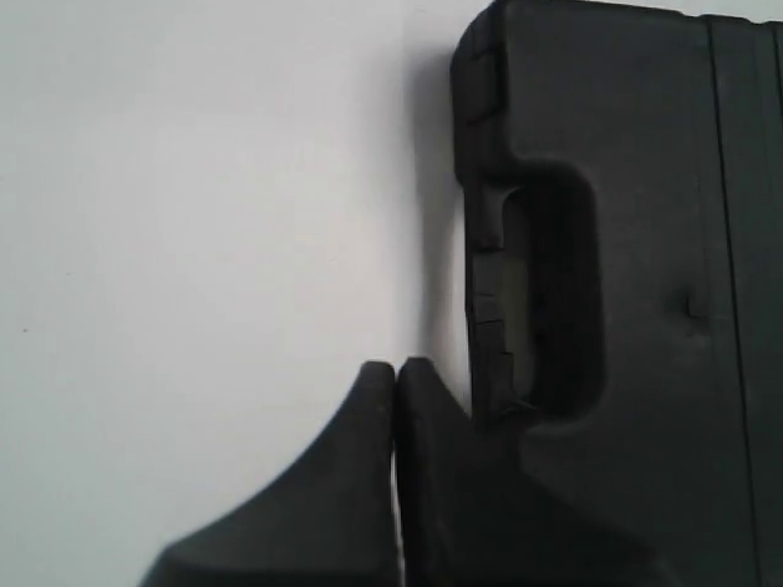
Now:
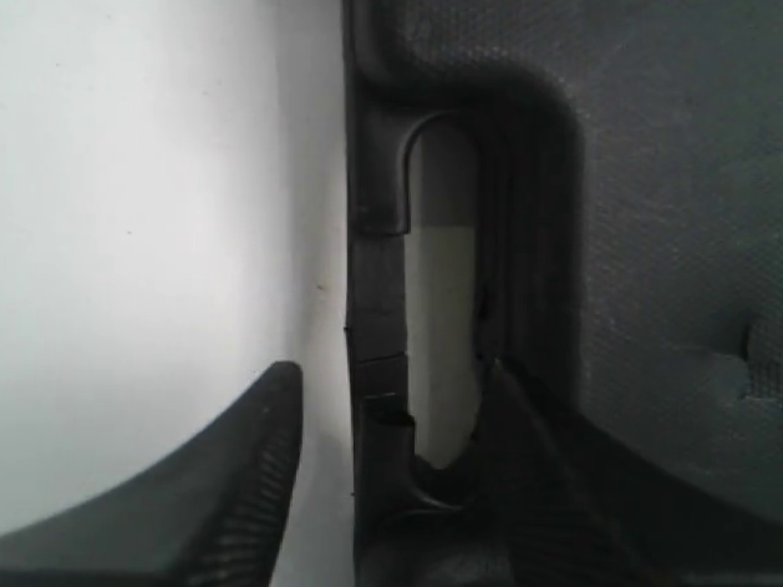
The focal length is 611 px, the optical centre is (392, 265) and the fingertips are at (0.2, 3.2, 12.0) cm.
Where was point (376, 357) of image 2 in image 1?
[487, 320]
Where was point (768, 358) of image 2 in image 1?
[701, 314]
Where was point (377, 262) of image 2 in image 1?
[486, 266]
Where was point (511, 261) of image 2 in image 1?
[558, 267]
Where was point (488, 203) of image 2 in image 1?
[541, 239]
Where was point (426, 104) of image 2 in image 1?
[513, 182]
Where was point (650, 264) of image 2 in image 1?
[635, 261]
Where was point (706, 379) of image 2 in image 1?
[670, 327]
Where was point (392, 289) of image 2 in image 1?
[495, 282]
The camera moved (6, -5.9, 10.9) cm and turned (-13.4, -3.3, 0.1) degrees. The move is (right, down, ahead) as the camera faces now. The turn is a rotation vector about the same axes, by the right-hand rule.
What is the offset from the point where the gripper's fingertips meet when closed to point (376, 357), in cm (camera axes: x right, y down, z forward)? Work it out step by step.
Match in image 1: (487, 320)
Lens distortion: small
Corrected for the turn = (487, 320) rotated by (13.4, 3.3, -0.1) degrees = (524, 176)
Disparity in y = 176 - 357 = -181 px
Pixels from centre = 176 - 265 = -89 px
Depth = (focal length · move down - pixels from centre · move ahead) / disparity = (611 · (-5.9) - (-89) · 10.9) / (-181) = (-3604.9 - (-970.1)) / (-181) = -2634.8 / (-181) = 14.6 cm
Right of the camera = (x - centre x) · depth / focal length = (376 - 392) · 14.6 / 611 = -0.4 cm
Down from the camera = (y - centre y) · depth / focal length = (357 - 265) · 14.6 / 611 = 2.2 cm
From the fingertips = (right, down, depth) - fingertips = (-0.4, 2.2, 14.6) - (0.2, 3.2, 12.0) = (-0.6, -1.0, 2.6) cm
Between the fingers? no
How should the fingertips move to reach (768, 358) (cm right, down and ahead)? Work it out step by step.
Match in image 1: (701, 314)
Lens distortion: small
Corrected for the turn = (701, 314) rotated by (13.4, 3.3, -0.1) degrees = (750, 169)
Disparity in y = 169 - 358 = -189 px
Pixels from centre = 169 - 265 = -96 px
Depth = (focal length · move down - pixels from centre · move ahead) / disparity = (611 · (-5.9) - (-96) · 10.9) / (-189) = (-3604.9 - (-1046.4)) / (-189) = -2558.5 / (-189) = 13.5 cm
Right of the camera = (x - centre x) · depth / focal length = (768 - 392) · 13.5 / 611 = 8.3 cm
Down from the camera = (y - centre y) · depth / focal length = (358 - 265) · 13.5 / 611 = 2.1 cm
From the fingertips = (right, down, depth) - fingertips = (8.3, 2.1, 13.5) - (0.2, 3.2, 12.0) = (8.1, -1.1, 1.5) cm
Between the fingers? no
